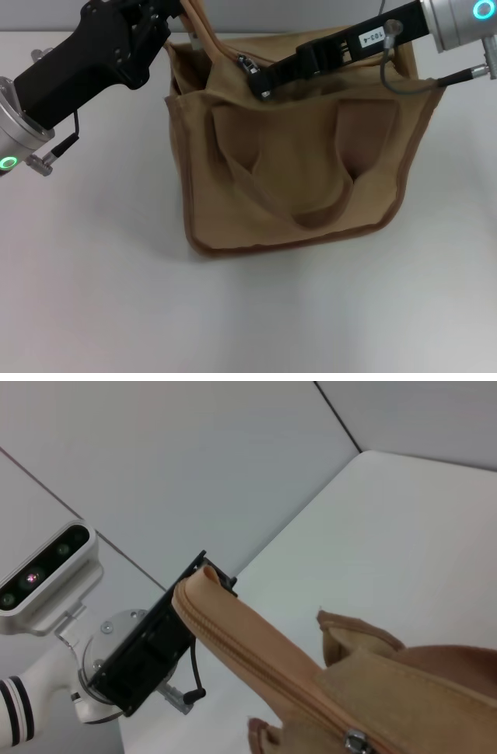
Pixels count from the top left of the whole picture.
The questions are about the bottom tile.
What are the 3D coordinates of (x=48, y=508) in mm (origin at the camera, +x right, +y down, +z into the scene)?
(-289, -85, 669)

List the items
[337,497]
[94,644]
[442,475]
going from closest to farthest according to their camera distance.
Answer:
[94,644] < [442,475] < [337,497]

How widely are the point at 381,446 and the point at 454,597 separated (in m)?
0.325

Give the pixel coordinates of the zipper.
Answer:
(256,664)

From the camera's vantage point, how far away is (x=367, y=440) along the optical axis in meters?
0.730

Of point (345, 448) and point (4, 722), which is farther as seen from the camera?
point (345, 448)

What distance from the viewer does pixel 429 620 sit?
467 millimetres

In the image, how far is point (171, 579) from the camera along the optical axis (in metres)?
0.769

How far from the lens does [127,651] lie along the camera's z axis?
0.243 metres

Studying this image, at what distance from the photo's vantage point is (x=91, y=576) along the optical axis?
331mm

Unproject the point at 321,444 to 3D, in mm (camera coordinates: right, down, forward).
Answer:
(112, -204, 773)

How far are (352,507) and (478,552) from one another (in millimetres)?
230

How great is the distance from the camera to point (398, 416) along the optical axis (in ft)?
2.029

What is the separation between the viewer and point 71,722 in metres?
0.797

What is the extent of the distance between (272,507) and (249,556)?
0.300 ft

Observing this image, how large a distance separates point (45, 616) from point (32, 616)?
0.010m

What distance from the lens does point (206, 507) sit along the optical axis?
74.7 centimetres

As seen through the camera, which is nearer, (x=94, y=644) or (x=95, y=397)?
(x=94, y=644)
